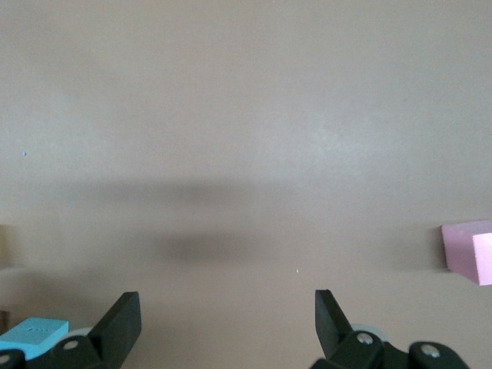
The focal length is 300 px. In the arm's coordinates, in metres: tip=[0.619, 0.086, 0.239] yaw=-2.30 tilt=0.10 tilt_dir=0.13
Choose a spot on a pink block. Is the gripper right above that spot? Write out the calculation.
Pink block: at (467, 240)
Spot straight below the gripper: (251, 220)
Offset right in the image ≈ 0.253 m
Offset up in the image ≈ -0.016 m
Image right, in the arm's axes = (cos(yaw), sin(yaw)) = (cos(-2.30), sin(-2.30)) = (-0.666, -0.746)
Image up, in the arm's axes = (-sin(yaw), cos(yaw)) = (0.746, -0.666)
Move = offset right * image right + offset up * image up = 0.253 * (-0.666, -0.746) + (-0.016) * (0.746, -0.666) = (-0.180, -0.178) m
New position = tip + move = (0.619, 0.086) + (-0.180, -0.178) = (0.439, -0.092) m
Distance to move = sqrt((-0.180)^2 + (-0.178)^2) = 0.253 m
Lined up (within 0.02 m)? 0.253 >= 0.02, so no
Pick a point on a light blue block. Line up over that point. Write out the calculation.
Light blue block: at (36, 334)
Spot straight below the gripper: (251, 220)
Offset right in the image ≈ -0.287 m
Offset up in the image ≈ -0.146 m
Image right, in the arm's axes = (cos(yaw), sin(yaw)) = (cos(-2.30), sin(-2.30)) = (-0.666, -0.746)
Image up, in the arm's axes = (-sin(yaw), cos(yaw)) = (0.746, -0.666)
Move = offset right * image right + offset up * image up = -0.287 * (-0.666, -0.746) + (-0.146) * (0.746, -0.666) = (0.082, 0.311) m
New position = tip + move = (0.619, 0.086) + (0.082, 0.311) = (0.701, 0.397) m
Distance to move = sqrt(0.082^2 + 0.311^2) = 0.322 m
Already lined up (within 0.02 m)? 0.322 >= 0.02, so no
